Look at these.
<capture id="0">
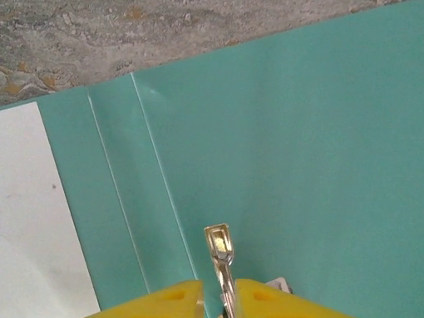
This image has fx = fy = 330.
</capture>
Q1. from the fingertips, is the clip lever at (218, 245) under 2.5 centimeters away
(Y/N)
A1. N.

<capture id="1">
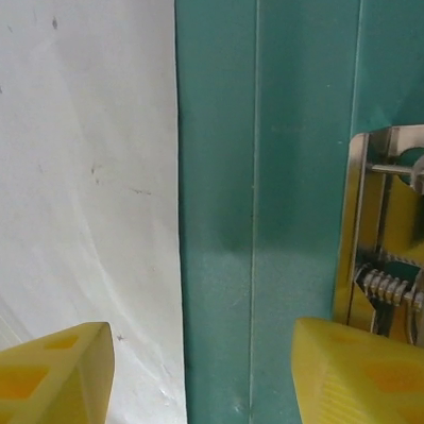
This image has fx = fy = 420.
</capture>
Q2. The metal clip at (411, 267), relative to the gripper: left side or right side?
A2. Right.

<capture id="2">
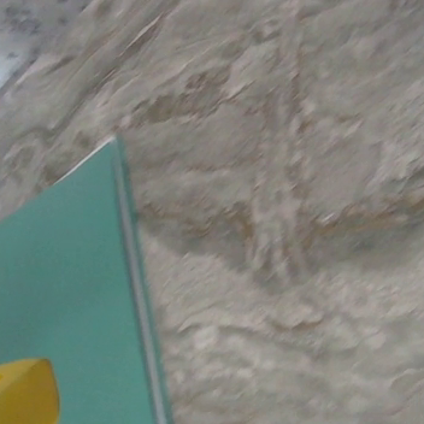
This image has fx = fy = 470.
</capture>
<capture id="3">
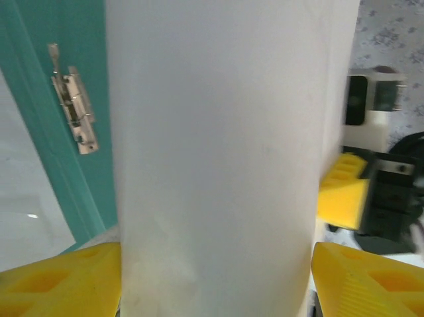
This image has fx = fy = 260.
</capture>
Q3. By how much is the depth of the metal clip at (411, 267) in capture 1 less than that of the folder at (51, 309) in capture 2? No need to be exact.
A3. 38 centimeters.

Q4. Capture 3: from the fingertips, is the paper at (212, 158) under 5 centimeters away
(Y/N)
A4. Y.

